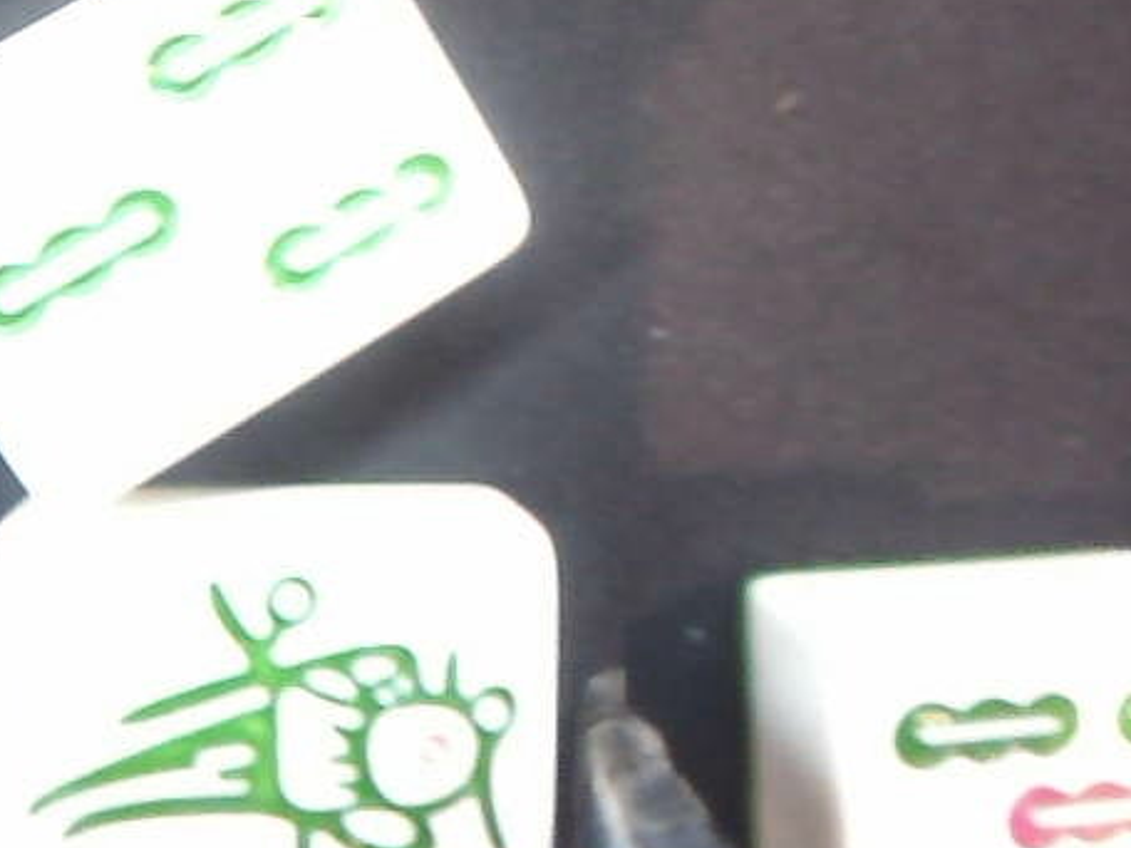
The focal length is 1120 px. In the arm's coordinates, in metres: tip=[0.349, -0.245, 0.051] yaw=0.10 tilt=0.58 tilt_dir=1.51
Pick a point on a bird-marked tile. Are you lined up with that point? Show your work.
Bird-marked tile: at (271, 705)
Going straight down, the gripper lands at: (290, 736)
Error right in the image ≈ -0.001 m
Error up in the image ≈ 0.006 m
Image right, in the arm's axes = (cos(yaw), sin(yaw)) = (cos(0.10), sin(0.10)) = (0.995, 0.100)
Image up, in the arm's axes = (-sin(yaw), cos(yaw)) = (-0.100, 0.995)
Move = error right · image right + error up · image up = -0.001 · (0.995, 0.100) + 0.006 · (-0.100, 0.995) = (-0.002, 0.006) m
Target = tip + move = (0.349, -0.245) + (-0.002, 0.006) = (0.347, -0.239) m
Length of the move = √((-0.002)² + 0.006²) = 0.006 m
Lined up (within 0.02 m)? 0.006 < 0.02, so yes
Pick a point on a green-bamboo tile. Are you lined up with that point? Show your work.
Green-bamboo tile: at (182, 187)
Going straight down, the gripper lands at: (290, 736)
Error right in the image ≈ -0.010 m
Error up in the image ≈ 0.045 m
Image right, in the arm's axes = (cos(yaw), sin(yaw)) = (cos(0.10), sin(0.10)) = (0.995, 0.100)
Image up, in the arm's axes = (-sin(yaw), cos(yaw)) = (-0.100, 0.995)
Move = error right · image right + error up · image up = -0.010 · (0.995, 0.100) + 0.045 · (-0.100, 0.995) = (-0.014, 0.044) m
Target = tip + move = (0.349, -0.245) + (-0.014, 0.044) = (0.335, -0.201) m
Length of the move = √((-0.014)² + 0.044²) = 0.046 m
Lined up (within 0.02 m)? 0.046 ≥ 0.02, so no
